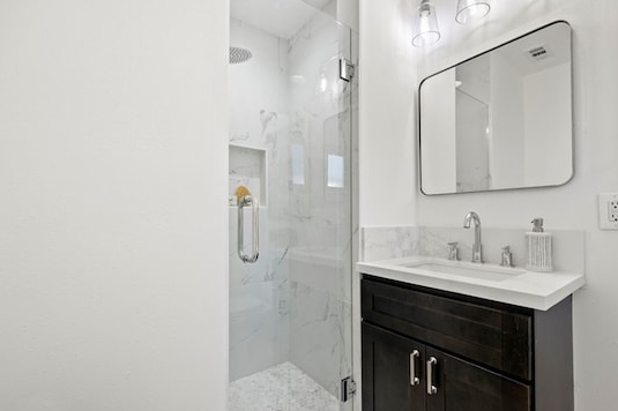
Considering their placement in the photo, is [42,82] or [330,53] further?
[330,53]

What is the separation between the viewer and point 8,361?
0.68 metres

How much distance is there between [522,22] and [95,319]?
1.85m

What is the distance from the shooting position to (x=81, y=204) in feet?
2.51

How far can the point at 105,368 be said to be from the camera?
2.53ft

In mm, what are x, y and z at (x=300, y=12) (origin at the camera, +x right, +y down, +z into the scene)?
(-39, -994, 1608)

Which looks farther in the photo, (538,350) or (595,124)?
(595,124)

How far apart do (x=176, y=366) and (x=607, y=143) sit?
5.20 feet

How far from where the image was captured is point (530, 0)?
4.11 ft

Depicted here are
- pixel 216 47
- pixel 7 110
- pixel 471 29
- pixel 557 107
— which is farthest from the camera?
pixel 471 29

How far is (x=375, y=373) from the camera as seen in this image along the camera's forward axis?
1.24m

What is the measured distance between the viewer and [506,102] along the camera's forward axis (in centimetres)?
133

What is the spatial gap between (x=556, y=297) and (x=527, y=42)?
1.04 metres

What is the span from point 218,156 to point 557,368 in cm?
128

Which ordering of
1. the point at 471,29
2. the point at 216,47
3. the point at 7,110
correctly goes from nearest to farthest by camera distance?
the point at 7,110
the point at 216,47
the point at 471,29

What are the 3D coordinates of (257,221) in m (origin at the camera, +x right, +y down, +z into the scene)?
(-0.24, 0.08, 1.43)

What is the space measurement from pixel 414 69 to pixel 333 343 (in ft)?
5.05

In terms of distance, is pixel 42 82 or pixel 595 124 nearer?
pixel 42 82

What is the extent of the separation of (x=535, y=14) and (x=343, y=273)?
1.38 m

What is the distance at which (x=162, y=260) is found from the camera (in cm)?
86

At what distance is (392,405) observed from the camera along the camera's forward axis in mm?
1155

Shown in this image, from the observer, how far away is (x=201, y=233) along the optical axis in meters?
0.92

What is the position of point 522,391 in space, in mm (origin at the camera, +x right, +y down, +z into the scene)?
(594, 519, 799)
